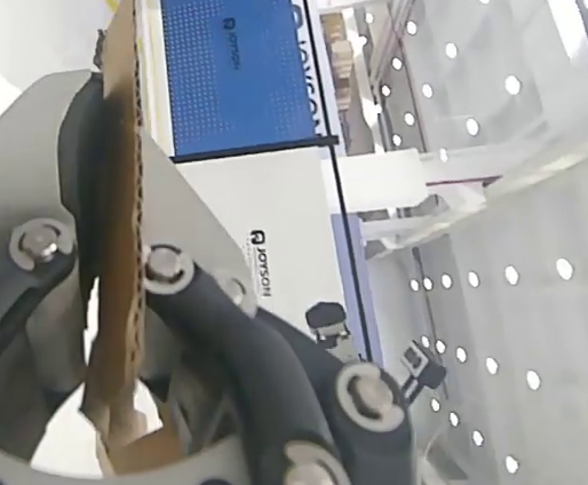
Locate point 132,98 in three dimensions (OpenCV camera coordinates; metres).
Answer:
(-0.030, -0.028, 0.104)

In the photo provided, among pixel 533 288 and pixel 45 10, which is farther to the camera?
pixel 533 288

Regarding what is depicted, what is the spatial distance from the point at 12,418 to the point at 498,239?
23.525ft

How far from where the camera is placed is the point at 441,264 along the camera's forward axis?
714.8 centimetres

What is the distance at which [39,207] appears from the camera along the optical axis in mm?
91

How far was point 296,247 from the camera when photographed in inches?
142.08

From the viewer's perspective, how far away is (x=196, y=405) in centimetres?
9.1

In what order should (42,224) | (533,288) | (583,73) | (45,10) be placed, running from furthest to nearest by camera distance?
(533,288), (583,73), (45,10), (42,224)

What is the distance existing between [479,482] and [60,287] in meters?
7.478

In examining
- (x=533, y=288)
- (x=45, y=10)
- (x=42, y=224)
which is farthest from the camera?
(x=533, y=288)

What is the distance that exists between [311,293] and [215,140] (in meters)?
1.125

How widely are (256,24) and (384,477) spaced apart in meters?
3.966

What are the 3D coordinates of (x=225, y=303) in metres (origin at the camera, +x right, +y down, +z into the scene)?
(-0.010, 0.009, 0.088)

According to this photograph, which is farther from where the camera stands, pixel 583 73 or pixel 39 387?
pixel 583 73

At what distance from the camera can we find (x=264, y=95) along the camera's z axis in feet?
12.119

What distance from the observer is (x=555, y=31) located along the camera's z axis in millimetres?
5191

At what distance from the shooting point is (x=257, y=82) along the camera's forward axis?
3.702 metres

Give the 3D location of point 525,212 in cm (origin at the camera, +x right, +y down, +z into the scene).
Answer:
(227.7, -35.3, 650.4)

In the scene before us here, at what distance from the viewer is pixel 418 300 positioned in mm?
6993

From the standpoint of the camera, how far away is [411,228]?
6.230 m

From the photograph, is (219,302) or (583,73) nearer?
(219,302)

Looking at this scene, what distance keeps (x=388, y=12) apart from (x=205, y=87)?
298.2 cm

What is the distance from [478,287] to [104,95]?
725.7cm
